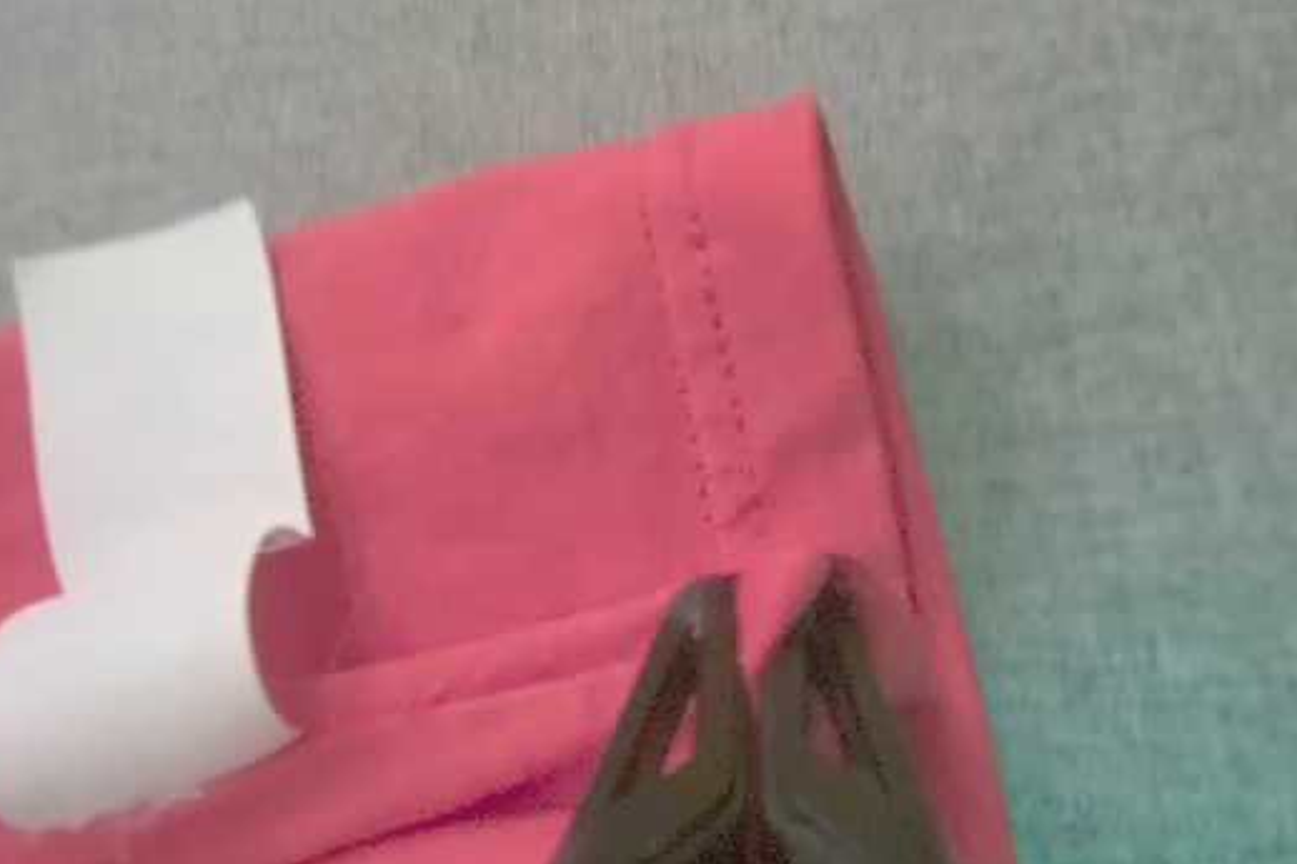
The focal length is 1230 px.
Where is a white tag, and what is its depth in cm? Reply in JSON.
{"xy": [136, 514], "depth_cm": 11.6}
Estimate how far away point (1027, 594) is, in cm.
11.8
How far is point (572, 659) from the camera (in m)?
0.111
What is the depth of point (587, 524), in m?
0.115
